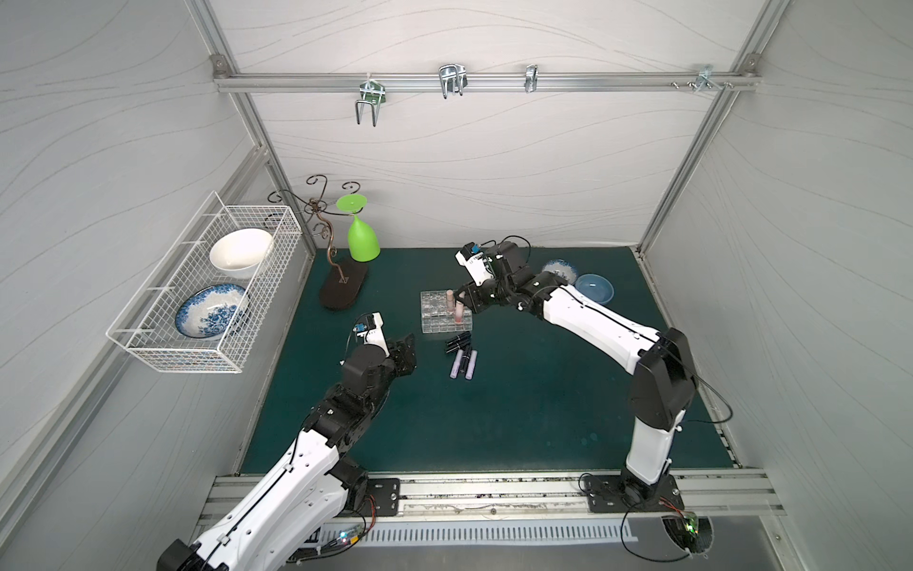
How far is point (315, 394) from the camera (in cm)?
59.7
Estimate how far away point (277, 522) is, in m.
0.461
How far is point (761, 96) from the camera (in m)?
0.806
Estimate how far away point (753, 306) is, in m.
0.813
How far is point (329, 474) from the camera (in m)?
0.643
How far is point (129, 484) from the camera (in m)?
0.568
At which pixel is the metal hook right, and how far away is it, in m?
(704, 76), 0.788 m
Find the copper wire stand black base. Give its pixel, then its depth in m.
(340, 288), 1.111 m
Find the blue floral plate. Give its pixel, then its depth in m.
(209, 310), 0.656 m
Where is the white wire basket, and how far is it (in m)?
(201, 306), 0.648 m
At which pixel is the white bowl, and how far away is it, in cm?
(239, 258), 74.7 cm
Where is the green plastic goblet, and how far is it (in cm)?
(363, 245), 93.6 cm
